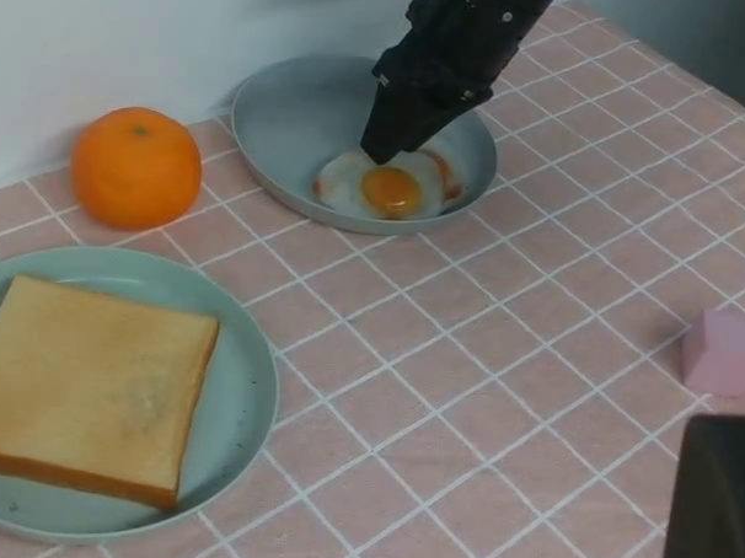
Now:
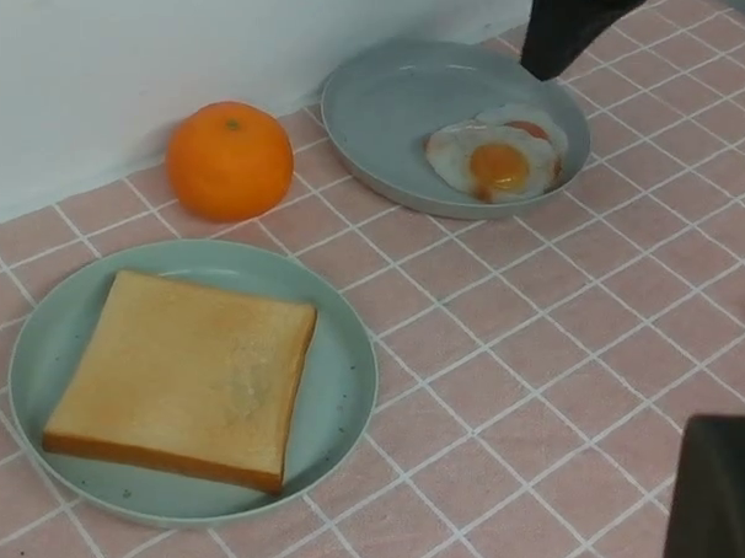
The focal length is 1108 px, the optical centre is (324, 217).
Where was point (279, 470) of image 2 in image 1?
[174, 485]
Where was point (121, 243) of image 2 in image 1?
[19, 248]
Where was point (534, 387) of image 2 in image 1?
[434, 407]
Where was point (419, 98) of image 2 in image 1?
[332, 114]
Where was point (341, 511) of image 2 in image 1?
[236, 529]
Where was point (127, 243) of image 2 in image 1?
[26, 248]
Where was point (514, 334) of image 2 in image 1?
[416, 353]
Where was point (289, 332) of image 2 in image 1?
[190, 344]
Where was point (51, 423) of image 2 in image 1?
out of view
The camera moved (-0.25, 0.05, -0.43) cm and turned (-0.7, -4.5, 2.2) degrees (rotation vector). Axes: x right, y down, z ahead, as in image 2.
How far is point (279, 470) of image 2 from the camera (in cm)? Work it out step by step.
Match in image 1: (174, 485)
Lens distortion: small
Without the rotation = (174, 485) rotated by (0.7, 4.5, -2.2) degrees = (272, 473)
Shift in x = 272 − 279 = -7 px, too small to triangulate
Depth by eye ≈ 53.2 cm
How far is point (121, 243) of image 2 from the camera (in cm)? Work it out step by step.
Match in image 1: (19, 248)
Lens distortion: small
Without the rotation = (19, 248) rotated by (0.7, 4.5, -2.2) degrees = (112, 244)
Shift in x = 112 − 121 = -9 px, too small to triangulate
Depth by eye ≈ 66.7 cm
